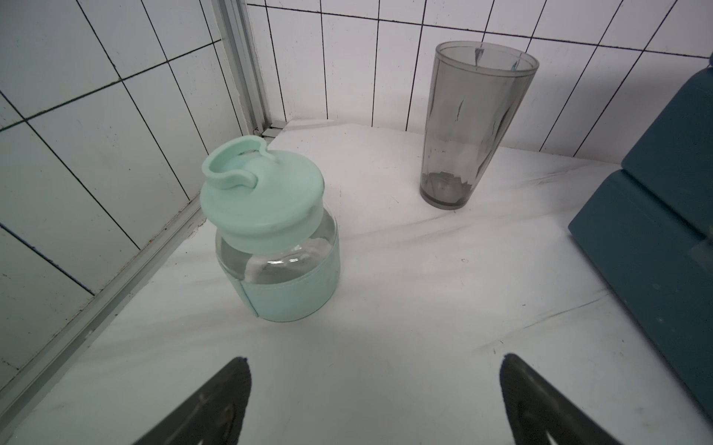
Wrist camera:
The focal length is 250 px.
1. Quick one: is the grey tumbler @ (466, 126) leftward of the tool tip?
no
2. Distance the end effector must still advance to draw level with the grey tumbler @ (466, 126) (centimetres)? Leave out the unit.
15.9
